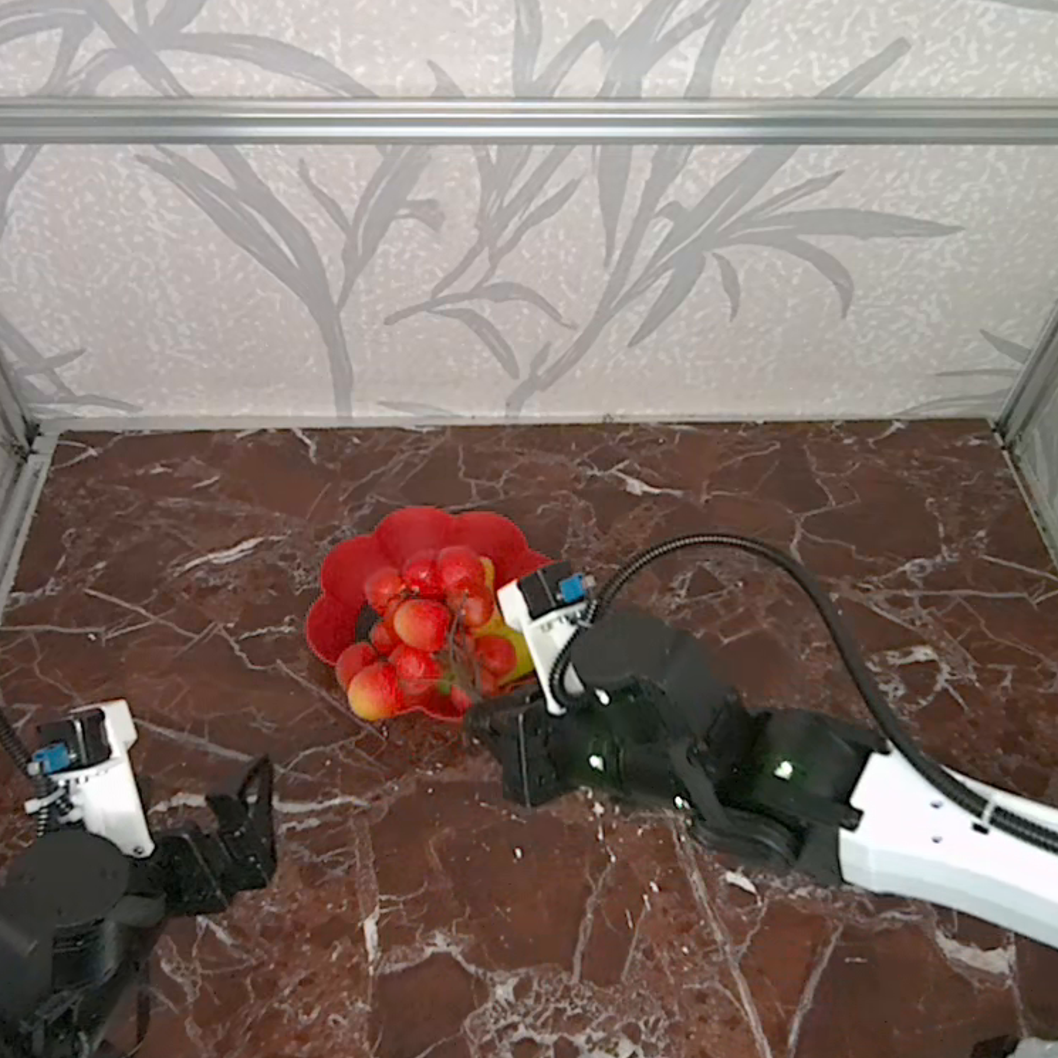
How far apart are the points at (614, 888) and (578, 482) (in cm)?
46.1
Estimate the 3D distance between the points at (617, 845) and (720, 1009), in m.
0.151
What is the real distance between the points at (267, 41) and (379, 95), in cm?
10.9
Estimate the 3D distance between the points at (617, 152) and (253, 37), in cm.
35.4
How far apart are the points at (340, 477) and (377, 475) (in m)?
0.043
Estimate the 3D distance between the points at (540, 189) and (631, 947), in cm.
71.1
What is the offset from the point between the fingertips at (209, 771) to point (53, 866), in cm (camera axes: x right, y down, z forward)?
-2.6, -0.3, -20.3
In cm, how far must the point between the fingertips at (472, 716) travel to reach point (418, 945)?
23.9
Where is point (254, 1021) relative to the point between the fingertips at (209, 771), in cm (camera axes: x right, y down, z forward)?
0.9, 22.3, 10.6
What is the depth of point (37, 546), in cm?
112.9
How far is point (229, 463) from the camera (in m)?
1.205
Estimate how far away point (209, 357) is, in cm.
120.4
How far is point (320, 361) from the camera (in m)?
1.217
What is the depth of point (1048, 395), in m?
1.212
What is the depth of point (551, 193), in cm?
105.1
